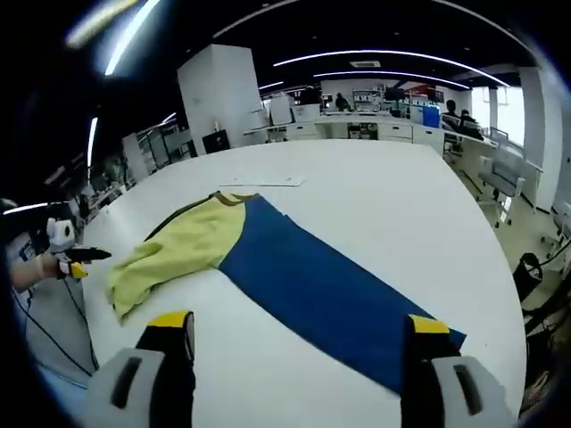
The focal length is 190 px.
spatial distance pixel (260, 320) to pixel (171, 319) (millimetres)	120
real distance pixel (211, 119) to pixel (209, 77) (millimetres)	733
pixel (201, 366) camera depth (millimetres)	138
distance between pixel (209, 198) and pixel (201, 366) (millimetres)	404
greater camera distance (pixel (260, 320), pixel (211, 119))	pixel (211, 119)
